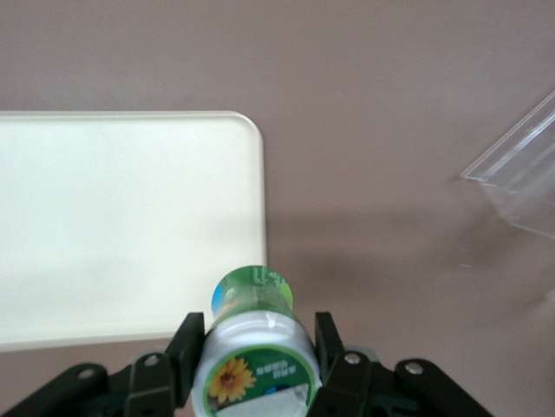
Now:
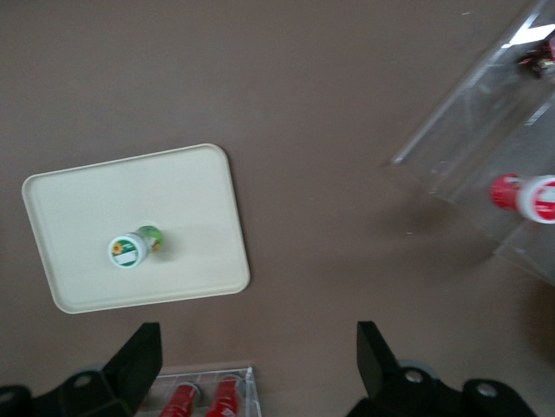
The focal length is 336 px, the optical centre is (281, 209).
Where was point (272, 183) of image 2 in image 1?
[314, 183]
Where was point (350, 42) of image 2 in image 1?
[443, 15]
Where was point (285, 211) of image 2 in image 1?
[325, 222]
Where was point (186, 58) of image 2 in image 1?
out of view
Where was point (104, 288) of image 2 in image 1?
[31, 310]
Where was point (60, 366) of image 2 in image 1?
out of view
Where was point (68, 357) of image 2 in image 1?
out of view
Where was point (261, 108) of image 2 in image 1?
[317, 77]
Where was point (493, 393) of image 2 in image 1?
on the gripper
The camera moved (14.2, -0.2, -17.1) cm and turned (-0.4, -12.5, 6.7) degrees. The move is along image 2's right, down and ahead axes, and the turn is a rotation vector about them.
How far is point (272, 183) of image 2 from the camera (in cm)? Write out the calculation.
Match in image 1: (314, 183)
Lens distortion: small
With the camera's turn undone = (314, 183) rotated by (0.4, 12.5, -6.7) degrees = (387, 171)
Parallax in x = 387 − 272 = 115 px
Pixels from centre = 387 − 281 = 106 px
Depth = (focal length × move right − pixels from centre × move ahead) / parallax = (336 × 14.2 − 106 × (-17.1)) / 115 = (4771.2 − (-1812.6)) / 115 = 6583.8 / 115 = 57.3 cm
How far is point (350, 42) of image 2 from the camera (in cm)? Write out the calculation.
Match in image 1: (443, 15)
Lens distortion: small
With the camera's turn undone = (443, 15) rotated by (0.4, 12.5, -6.7) degrees = (517, -40)
Parallax in x = 517 − 350 = 167 px
Pixels from centre = 517 − 281 = 236 px
Depth = (focal length × move right − pixels from centre × move ahead) / parallax = (336 × 14.2 − 236 × (-17.1)) / 167 = (4771.2 − (-4035.6)) / 167 = 8806.8 / 167 = 52.7 cm
